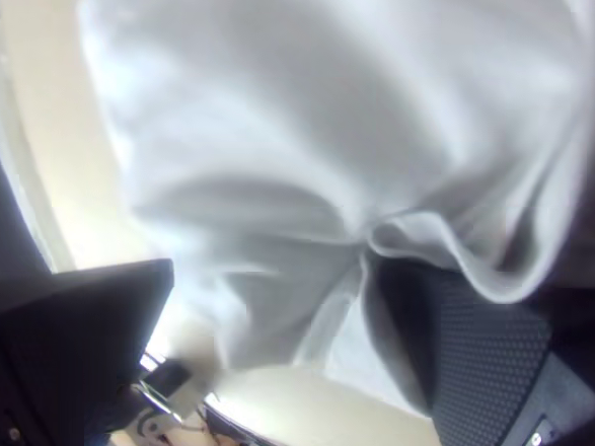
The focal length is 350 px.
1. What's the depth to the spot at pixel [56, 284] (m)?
Around 0.057 metres.
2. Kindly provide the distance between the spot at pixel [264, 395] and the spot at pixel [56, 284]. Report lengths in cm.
I get 34.2 centimetres.
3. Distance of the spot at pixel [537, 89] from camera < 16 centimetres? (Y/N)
Y.
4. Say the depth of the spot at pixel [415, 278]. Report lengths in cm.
It's roughly 8.8 centimetres from the lens.
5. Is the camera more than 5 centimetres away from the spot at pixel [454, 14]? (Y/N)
Y.
